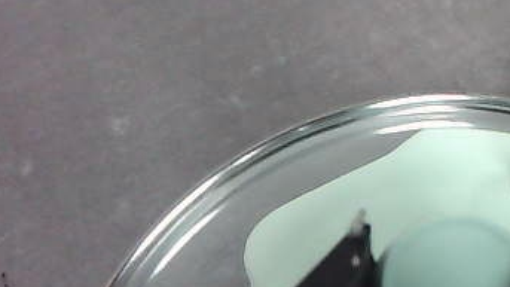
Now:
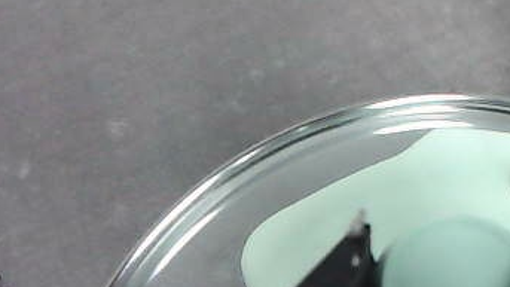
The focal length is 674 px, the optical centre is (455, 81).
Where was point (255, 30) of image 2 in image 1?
[255, 26]
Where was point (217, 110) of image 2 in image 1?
[219, 106]
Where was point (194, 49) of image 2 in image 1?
[194, 46]
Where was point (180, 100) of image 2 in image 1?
[181, 96]
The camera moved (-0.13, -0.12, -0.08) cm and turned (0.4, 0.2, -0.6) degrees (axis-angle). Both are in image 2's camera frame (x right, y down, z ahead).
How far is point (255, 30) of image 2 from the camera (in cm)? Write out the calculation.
In image 1: (255, 26)
Lens distortion: small
With the camera's turn undone = (255, 26) rotated by (-0.4, -0.2, 0.6) degrees = (253, 29)
Shift in x = 253 - 255 = -2 px, too small to triangulate
Depth by eye: about 53.7 cm
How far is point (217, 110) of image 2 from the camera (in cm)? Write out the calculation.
In image 1: (219, 106)
Lens distortion: small
With the camera's turn undone = (219, 106) rotated by (-0.4, -0.2, 0.6) degrees = (216, 108)
Shift in y = 108 - 110 = -2 px, too small to triangulate
Depth by eye: about 48.7 cm
